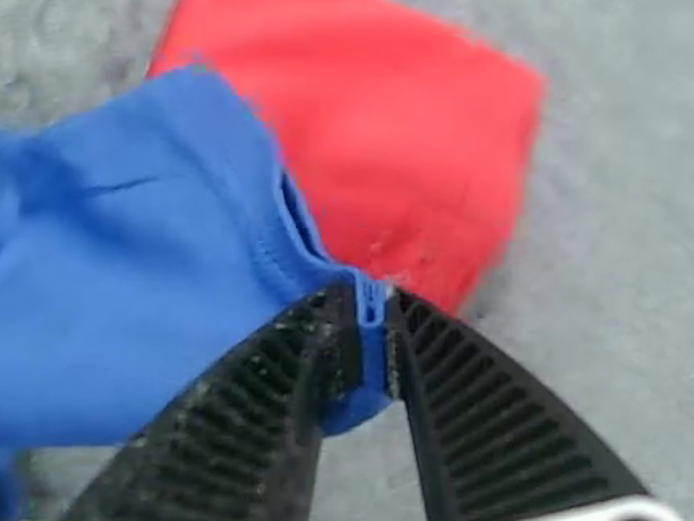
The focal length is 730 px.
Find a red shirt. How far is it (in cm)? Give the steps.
Location: (379, 136)
Edges: (171, 18), (518, 209)
Size in pixels = √((518 - 171)² + (209 - 18)²) = 396 px
True size ≈ 15.8 cm
Distance = focal length × true size / size in pixels = 730 × 15.8 / 396 = 29.1 cm
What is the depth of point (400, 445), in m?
0.305
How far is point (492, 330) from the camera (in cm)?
34.4
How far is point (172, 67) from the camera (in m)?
0.271
